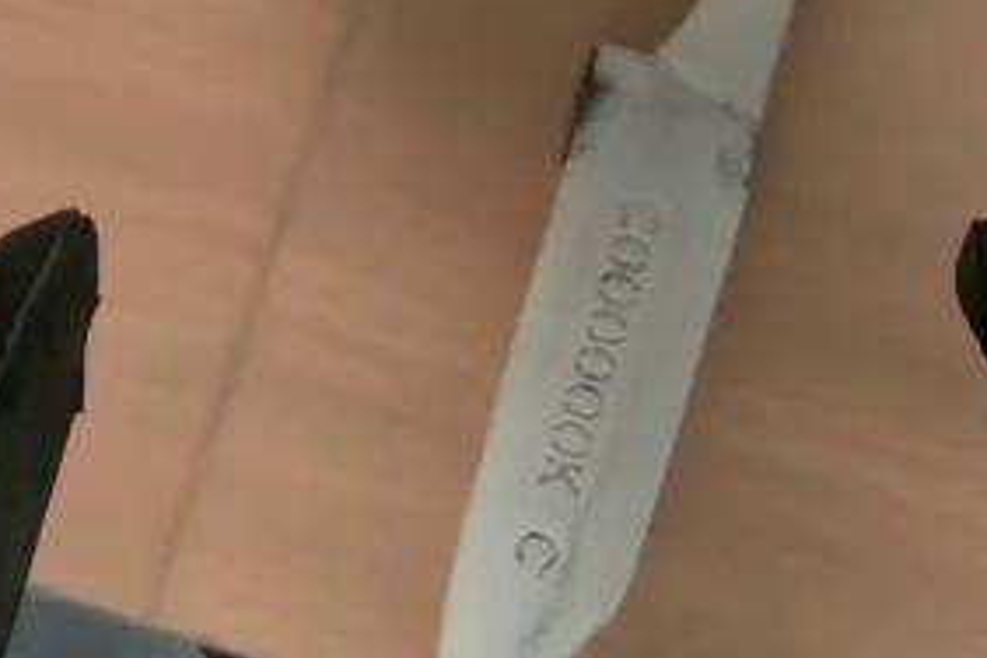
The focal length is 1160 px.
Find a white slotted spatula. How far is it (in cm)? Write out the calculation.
Location: (635, 257)
Edge pixels: (567, 164), (738, 215)
Size in pixels = sqrt((738 - 567)^2 + (215 - 164)^2) = 178 px
True size ≈ 4.5 cm
Depth = focal length * true size / size in pixels = 1160 * 4.5 / 178 = 29.3 cm
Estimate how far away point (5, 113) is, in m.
0.326
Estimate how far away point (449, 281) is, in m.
0.312
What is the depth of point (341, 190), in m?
0.318
